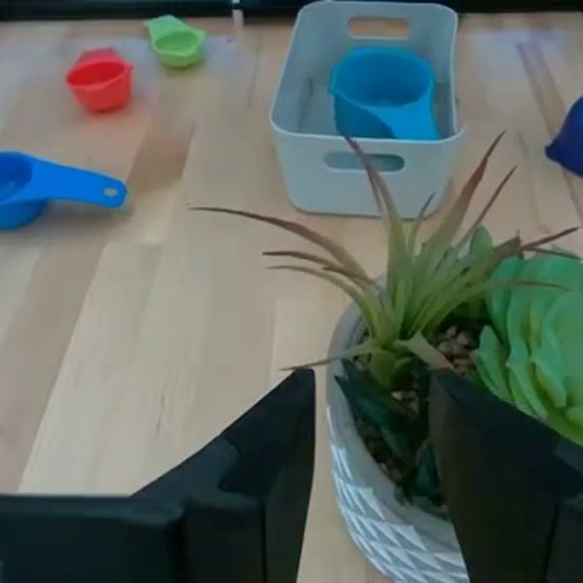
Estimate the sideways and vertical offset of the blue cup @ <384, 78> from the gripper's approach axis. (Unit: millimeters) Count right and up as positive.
44, 79
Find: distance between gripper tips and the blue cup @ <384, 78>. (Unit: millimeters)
417
